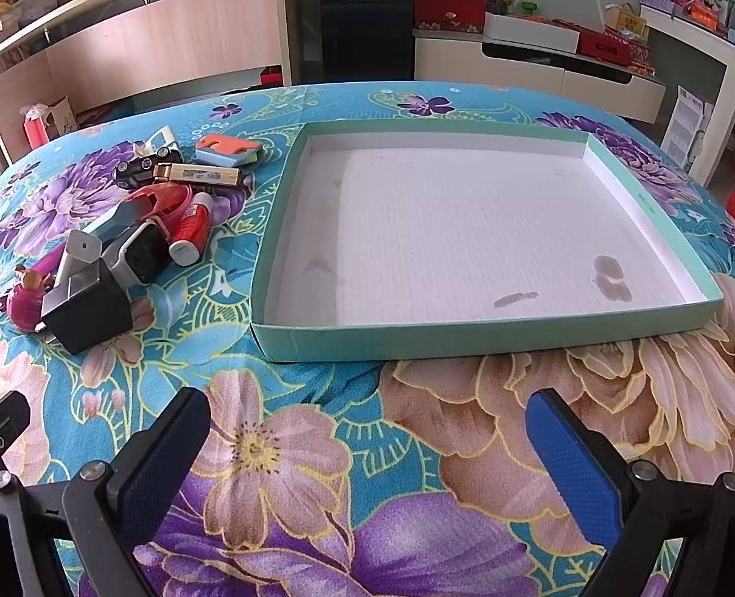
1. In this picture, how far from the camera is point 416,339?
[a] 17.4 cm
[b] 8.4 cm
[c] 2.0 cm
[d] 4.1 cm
a
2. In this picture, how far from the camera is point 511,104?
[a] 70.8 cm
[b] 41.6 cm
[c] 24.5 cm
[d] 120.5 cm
b
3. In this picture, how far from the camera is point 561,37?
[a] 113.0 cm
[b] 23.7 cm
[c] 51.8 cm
a
